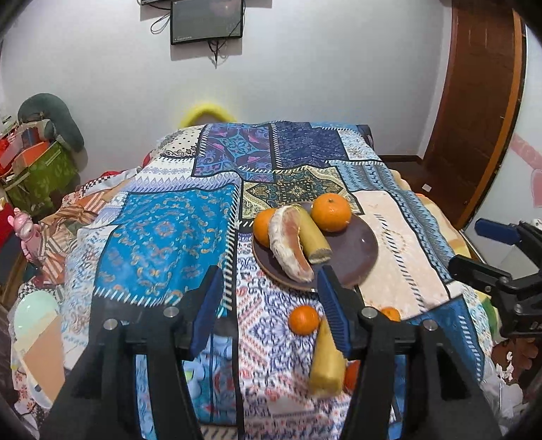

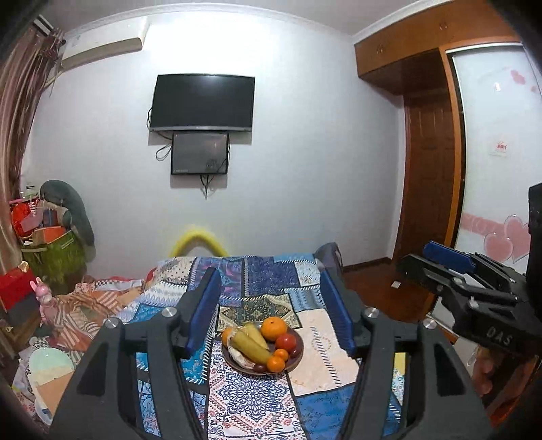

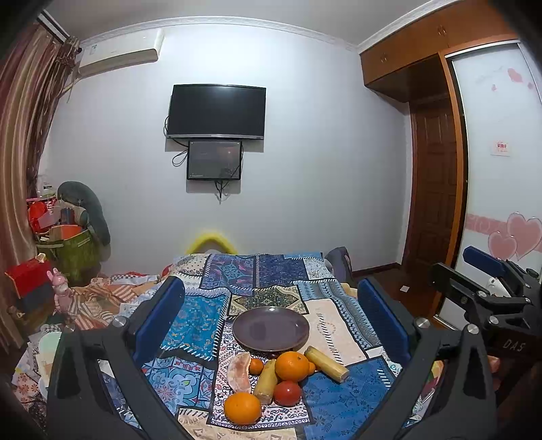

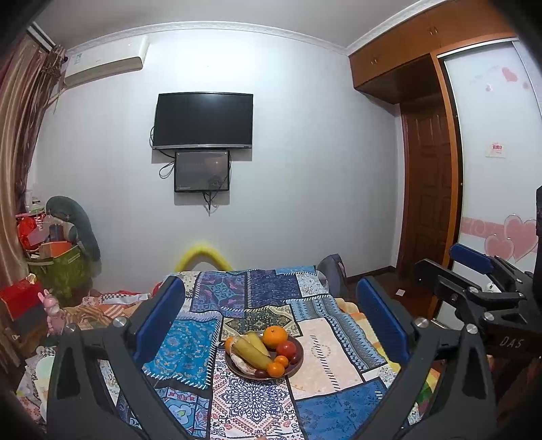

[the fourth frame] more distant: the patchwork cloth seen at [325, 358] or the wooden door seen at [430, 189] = wooden door
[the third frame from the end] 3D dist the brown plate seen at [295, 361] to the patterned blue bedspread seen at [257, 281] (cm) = 40.4
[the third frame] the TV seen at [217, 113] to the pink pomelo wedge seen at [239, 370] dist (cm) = 151.8
